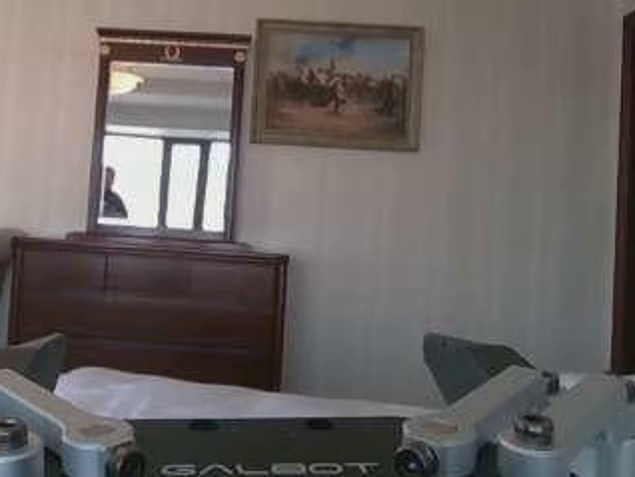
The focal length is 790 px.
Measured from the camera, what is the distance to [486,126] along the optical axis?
12.766 feet

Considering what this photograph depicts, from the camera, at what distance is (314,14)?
379.2 cm

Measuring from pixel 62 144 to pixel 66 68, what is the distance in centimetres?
37.4

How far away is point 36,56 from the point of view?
3645mm

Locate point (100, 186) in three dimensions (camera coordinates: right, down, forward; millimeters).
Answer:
(-1030, -246, 3640)

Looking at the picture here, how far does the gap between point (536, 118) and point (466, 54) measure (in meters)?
0.45

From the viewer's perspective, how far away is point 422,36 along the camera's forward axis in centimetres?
384.3

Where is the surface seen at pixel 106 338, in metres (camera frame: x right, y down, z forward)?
(-0.882, 0.417, 3.246)

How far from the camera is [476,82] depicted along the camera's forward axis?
152.86 inches

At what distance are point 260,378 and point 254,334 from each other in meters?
0.18

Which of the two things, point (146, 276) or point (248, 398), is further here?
point (146, 276)

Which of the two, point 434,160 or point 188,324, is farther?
point 434,160

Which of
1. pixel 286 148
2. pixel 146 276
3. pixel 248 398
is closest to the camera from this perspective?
pixel 248 398

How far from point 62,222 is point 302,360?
1318mm

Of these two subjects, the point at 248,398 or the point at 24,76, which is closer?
the point at 248,398

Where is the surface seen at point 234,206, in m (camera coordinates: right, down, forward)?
(-0.400, -0.155, 3.735)

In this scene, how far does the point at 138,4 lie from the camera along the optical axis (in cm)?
369.8

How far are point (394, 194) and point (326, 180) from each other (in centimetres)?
32.9

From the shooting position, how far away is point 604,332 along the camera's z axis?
3959mm

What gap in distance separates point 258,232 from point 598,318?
164.1cm

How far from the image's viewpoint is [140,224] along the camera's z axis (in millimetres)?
3684

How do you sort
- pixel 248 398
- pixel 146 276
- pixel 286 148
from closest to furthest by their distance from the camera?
pixel 248 398 < pixel 146 276 < pixel 286 148

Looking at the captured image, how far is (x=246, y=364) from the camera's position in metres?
3.32
